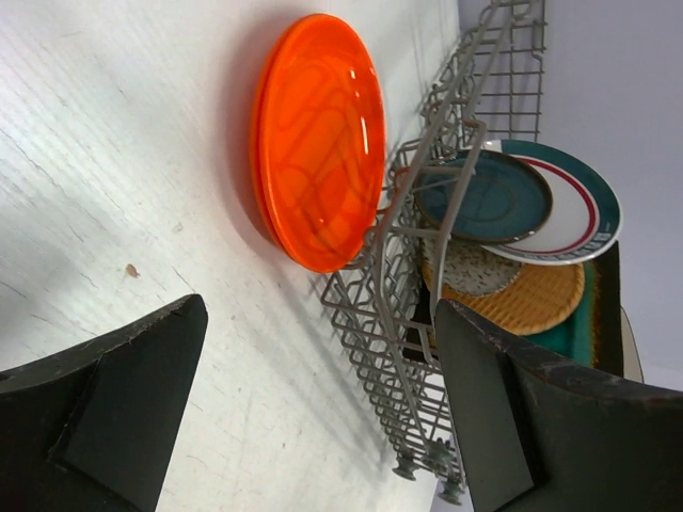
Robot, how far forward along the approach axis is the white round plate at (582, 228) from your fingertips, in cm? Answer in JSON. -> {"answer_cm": 23.4}
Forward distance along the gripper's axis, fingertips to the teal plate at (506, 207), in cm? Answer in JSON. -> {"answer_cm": 23.3}
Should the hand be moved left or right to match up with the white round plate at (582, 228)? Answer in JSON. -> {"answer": "right"}
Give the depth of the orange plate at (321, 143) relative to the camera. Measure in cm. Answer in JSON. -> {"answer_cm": 27.1}
